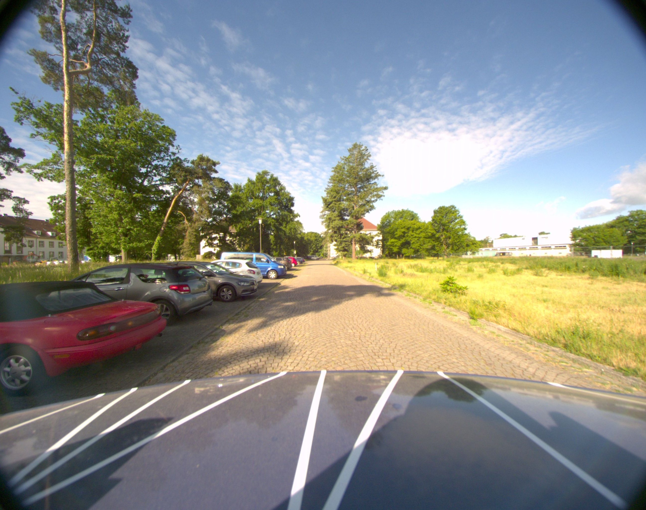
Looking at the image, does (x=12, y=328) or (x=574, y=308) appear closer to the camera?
(x=12, y=328)

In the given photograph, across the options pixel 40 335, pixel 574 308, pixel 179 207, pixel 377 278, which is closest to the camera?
pixel 40 335

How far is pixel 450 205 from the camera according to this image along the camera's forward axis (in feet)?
152

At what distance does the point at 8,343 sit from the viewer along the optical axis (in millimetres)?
2570

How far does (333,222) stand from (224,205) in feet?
84.6

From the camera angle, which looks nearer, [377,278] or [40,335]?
[40,335]

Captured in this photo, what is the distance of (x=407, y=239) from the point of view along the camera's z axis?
195 ft

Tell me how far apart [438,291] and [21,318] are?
10.1 metres

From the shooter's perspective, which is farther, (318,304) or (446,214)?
(446,214)

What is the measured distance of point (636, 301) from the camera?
7.41 metres

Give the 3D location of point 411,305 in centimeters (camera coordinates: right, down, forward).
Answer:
(306, 167, 795)

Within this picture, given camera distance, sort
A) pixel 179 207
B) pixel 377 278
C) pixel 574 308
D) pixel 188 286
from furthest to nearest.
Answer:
pixel 179 207 → pixel 377 278 → pixel 574 308 → pixel 188 286

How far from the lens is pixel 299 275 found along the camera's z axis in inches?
814

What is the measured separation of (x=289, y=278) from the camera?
18.6 metres

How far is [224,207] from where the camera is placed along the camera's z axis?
52.2 m

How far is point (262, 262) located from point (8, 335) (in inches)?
603

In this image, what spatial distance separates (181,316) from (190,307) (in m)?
0.28

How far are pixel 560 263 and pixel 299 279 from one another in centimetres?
1851

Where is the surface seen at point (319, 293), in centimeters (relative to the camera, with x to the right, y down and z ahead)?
(-21, 159, 997)

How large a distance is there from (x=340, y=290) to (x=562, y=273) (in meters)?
15.2

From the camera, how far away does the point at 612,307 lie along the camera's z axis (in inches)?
257

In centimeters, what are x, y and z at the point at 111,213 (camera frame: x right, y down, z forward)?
(-3400, -702, 3629)

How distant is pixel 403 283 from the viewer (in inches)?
451
